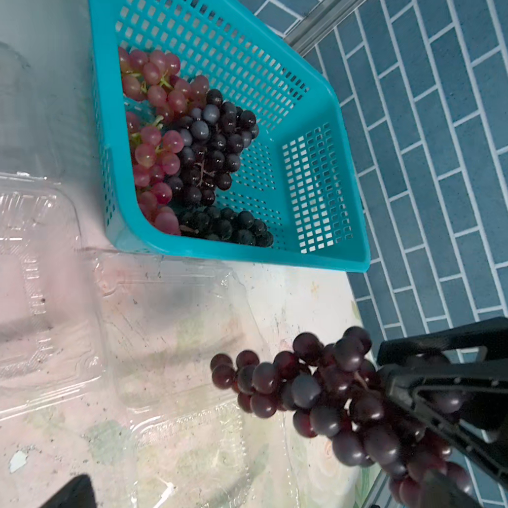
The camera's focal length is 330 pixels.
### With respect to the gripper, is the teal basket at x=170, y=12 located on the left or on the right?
Left for the teal basket at x=170, y=12.

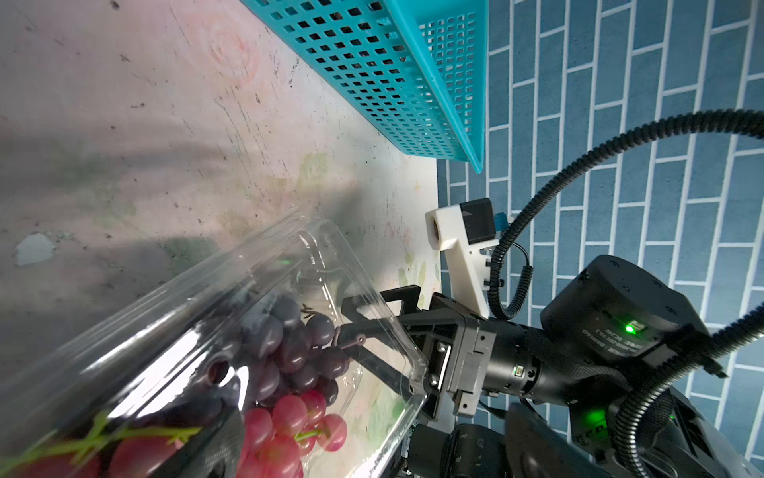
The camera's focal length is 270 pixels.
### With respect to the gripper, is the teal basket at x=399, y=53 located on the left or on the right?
Right for the teal basket at x=399, y=53.

